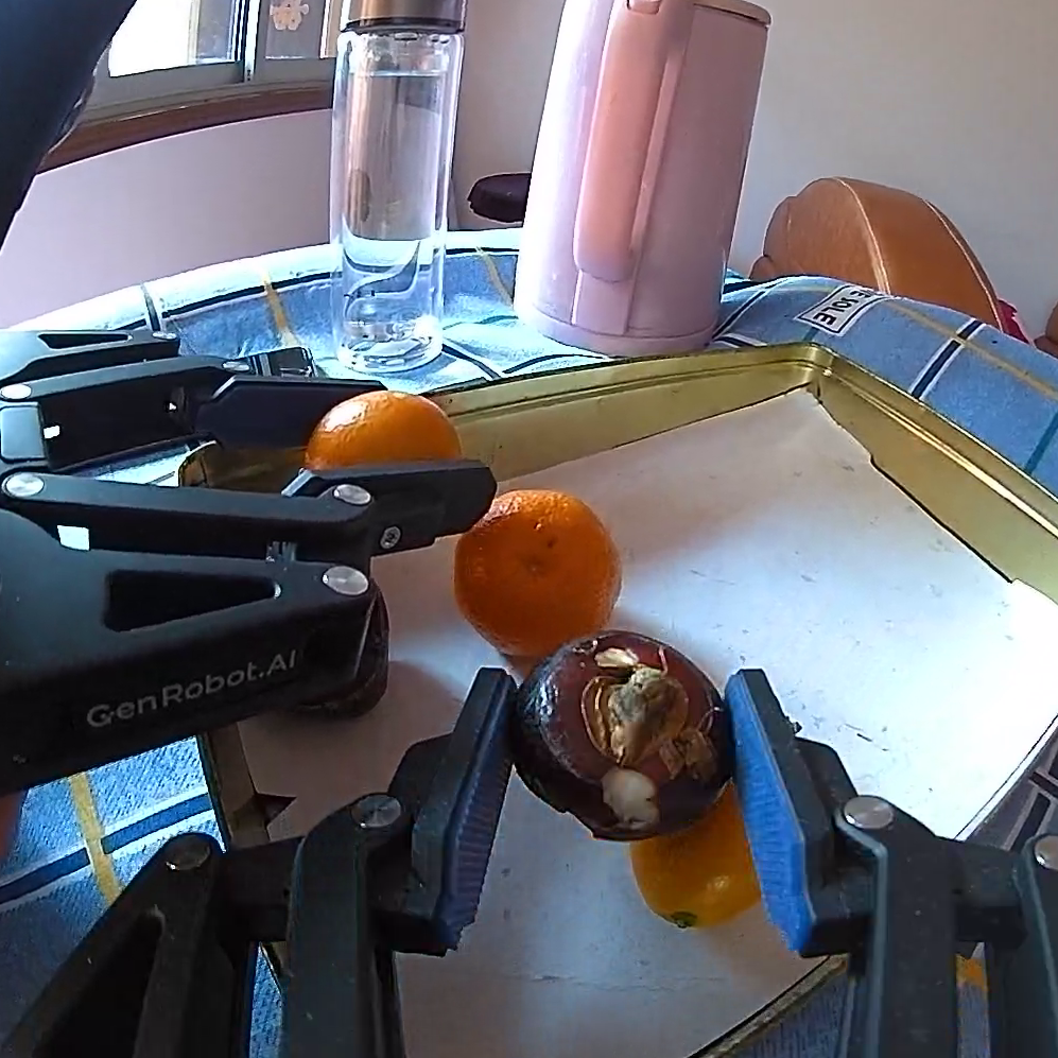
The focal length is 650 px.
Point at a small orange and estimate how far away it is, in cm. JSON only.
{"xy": [540, 566], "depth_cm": 16.3}
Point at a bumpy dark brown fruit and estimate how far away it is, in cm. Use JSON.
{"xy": [622, 733], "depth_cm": 10.1}
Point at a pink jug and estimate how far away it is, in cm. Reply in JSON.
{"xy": [658, 68], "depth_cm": 24.1}
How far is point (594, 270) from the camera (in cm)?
31.0
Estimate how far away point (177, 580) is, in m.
0.073
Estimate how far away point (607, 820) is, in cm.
9.9
